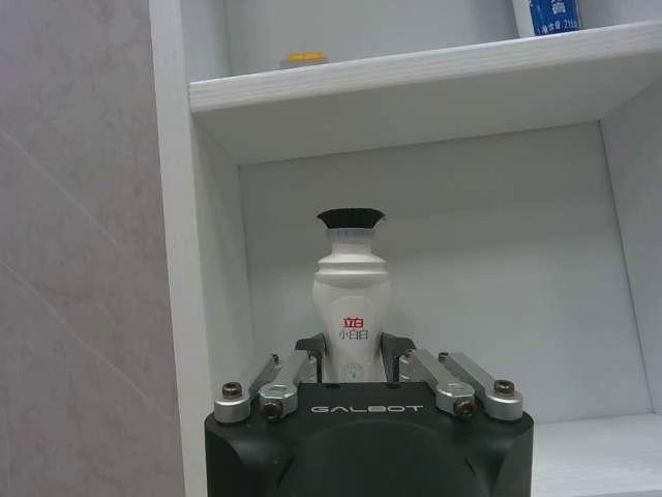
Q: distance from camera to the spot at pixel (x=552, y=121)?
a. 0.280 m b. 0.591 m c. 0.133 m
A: a
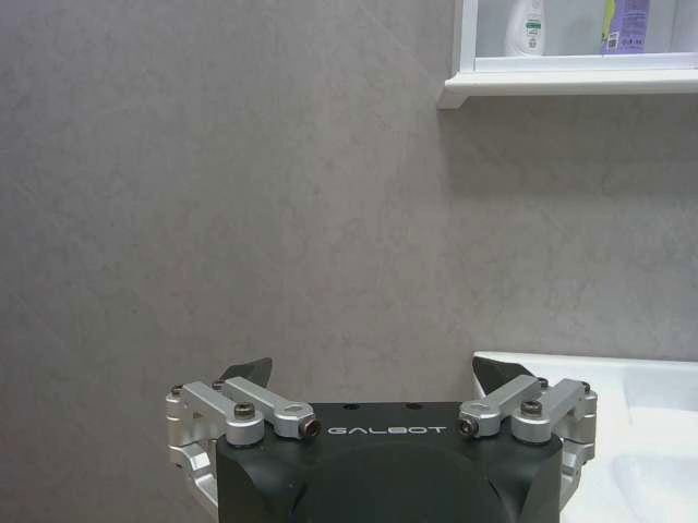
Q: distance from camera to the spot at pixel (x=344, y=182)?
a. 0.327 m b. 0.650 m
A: b
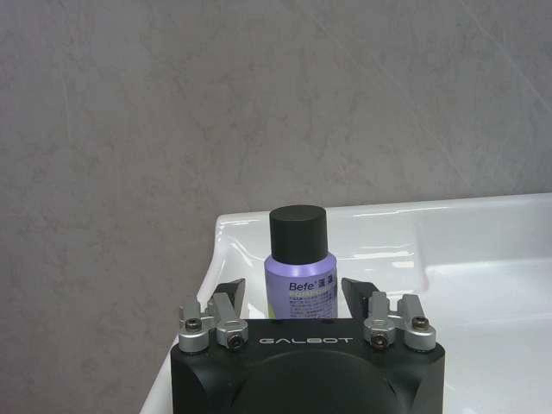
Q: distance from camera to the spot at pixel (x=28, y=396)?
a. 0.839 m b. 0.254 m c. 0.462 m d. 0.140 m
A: c
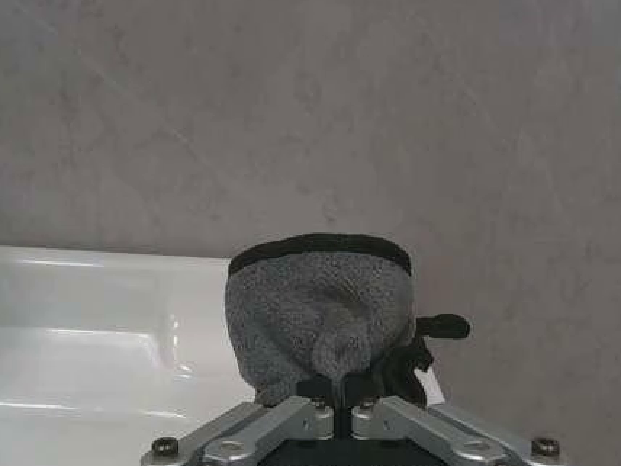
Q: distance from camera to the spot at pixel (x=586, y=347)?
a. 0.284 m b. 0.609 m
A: b
